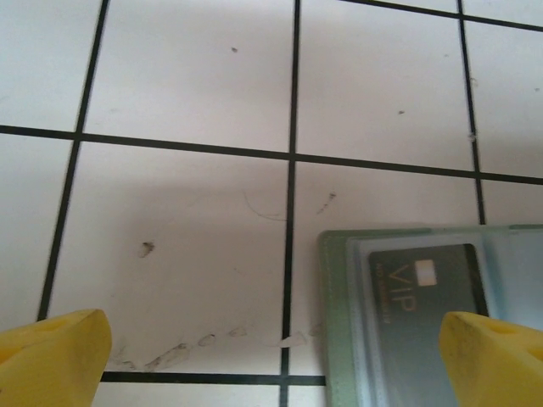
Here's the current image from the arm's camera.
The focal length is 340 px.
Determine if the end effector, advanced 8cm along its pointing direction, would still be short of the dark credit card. nope
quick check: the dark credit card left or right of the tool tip right
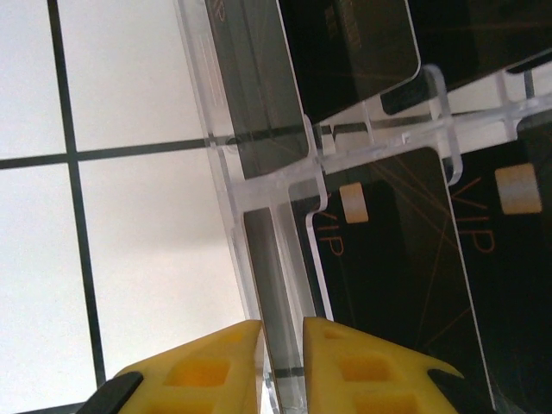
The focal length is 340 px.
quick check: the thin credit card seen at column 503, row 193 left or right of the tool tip right
